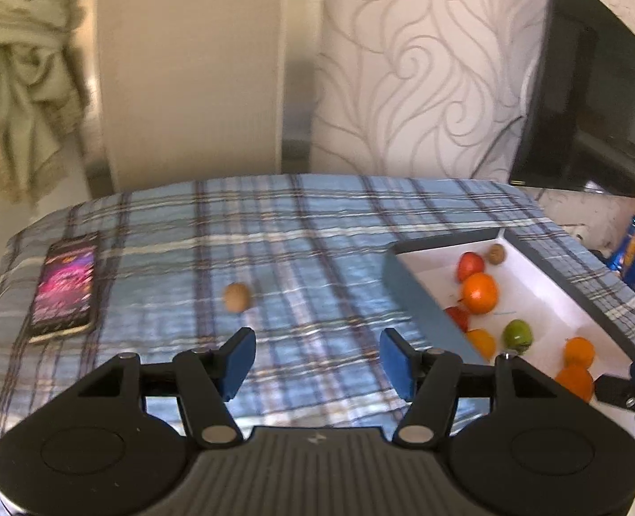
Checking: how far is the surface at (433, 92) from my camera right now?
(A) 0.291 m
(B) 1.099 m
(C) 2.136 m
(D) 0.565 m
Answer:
D
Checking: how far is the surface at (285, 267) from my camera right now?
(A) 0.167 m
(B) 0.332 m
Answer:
B
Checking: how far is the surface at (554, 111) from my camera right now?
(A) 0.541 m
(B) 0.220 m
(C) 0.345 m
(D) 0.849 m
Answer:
A
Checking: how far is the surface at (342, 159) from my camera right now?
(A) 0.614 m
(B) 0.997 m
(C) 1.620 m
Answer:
A
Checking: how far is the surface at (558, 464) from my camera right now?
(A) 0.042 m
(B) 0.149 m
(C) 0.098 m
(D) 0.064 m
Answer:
A
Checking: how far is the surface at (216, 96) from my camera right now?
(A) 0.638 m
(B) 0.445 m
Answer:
B
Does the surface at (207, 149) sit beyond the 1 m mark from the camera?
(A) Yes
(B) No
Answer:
B
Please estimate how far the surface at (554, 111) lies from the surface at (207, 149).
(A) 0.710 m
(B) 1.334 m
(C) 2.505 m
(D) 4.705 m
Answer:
A
